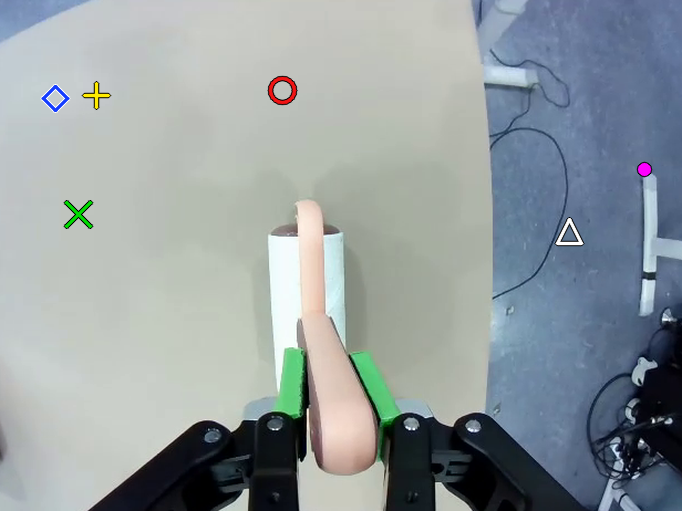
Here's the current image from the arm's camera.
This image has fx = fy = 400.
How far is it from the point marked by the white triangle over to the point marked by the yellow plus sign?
50.7 inches
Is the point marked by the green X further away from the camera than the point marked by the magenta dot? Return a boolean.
false
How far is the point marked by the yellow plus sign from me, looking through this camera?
10.4 inches
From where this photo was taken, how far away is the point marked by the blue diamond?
10.4 inches
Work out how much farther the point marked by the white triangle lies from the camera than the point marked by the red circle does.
35.0 inches
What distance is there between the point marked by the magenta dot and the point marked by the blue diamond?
63.4 inches
